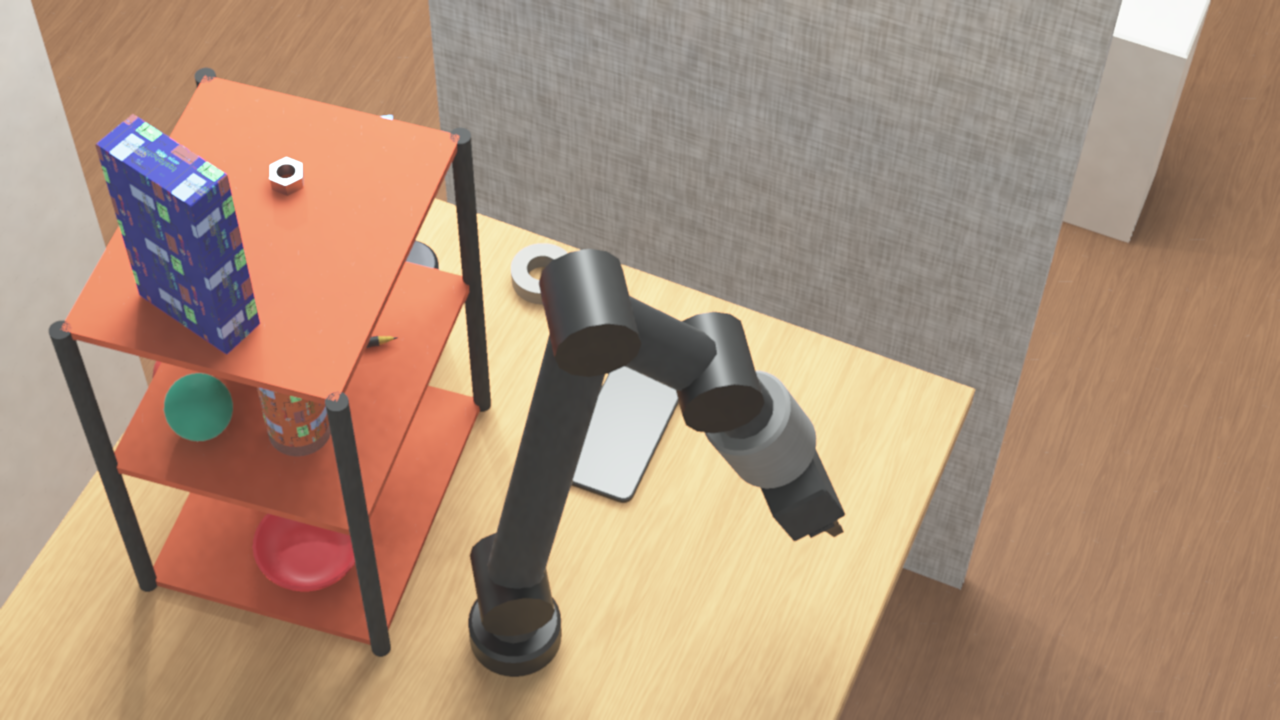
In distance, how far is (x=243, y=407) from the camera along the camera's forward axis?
1836 millimetres

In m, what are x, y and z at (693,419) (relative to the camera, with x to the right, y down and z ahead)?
(0.040, 0.045, 1.617)

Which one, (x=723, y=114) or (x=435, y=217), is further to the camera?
(x=723, y=114)

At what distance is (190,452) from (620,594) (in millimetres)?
417

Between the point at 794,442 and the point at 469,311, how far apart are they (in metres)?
0.392

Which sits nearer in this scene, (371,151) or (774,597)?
(371,151)

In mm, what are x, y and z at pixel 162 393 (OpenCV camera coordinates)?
(-411, 29, 1844)

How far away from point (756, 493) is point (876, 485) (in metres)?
0.115

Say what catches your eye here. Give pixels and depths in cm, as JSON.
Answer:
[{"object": "bowl", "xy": [301, 554], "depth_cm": 196.8}, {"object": "ball", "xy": [198, 407], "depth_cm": 177.3}]

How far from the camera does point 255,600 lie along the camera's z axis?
6.379 ft

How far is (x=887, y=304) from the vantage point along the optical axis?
2518mm

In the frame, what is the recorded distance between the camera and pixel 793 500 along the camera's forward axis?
1.721 metres

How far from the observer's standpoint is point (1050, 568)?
2952mm

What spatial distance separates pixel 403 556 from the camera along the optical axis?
1.973 metres

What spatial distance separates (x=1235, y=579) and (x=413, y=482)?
140.0 cm

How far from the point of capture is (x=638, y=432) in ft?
6.750

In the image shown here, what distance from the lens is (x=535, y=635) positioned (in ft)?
6.227

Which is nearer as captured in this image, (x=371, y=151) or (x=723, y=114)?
(x=371, y=151)
